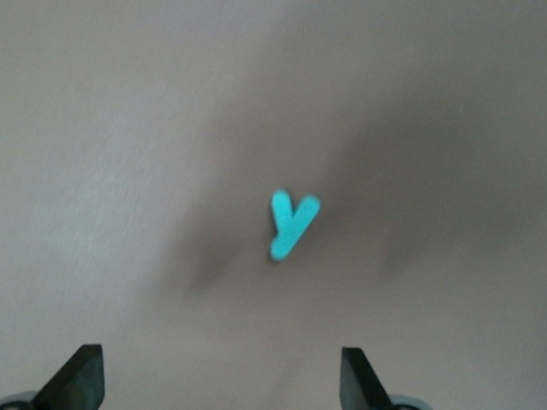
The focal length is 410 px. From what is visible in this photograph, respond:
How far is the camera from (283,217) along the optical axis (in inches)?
7.94

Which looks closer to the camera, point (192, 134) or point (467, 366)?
point (192, 134)

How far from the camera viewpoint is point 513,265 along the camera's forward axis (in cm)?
22.1

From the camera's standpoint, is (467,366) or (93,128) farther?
(467,366)

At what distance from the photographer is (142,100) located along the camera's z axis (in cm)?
19.5

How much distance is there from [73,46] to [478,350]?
0.27m

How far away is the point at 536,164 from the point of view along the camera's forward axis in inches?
8.38

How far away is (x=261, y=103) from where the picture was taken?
199mm

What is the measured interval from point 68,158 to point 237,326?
0.12 meters

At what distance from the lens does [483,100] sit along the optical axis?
8.10 inches

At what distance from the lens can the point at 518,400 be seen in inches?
9.22

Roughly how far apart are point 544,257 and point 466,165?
0.07 m

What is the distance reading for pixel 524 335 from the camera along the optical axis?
0.23 metres

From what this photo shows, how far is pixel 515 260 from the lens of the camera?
220 mm

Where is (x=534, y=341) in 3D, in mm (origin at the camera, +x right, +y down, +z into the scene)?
(145, 76, 229)

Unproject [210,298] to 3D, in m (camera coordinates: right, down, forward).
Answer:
(-0.034, 0.050, 0.213)

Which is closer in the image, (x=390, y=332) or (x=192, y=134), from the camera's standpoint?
(x=192, y=134)

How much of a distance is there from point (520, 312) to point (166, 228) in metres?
0.20

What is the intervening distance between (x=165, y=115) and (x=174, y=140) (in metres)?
0.01

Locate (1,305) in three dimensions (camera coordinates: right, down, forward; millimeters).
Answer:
(-146, 54, 207)

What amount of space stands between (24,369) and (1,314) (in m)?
0.03
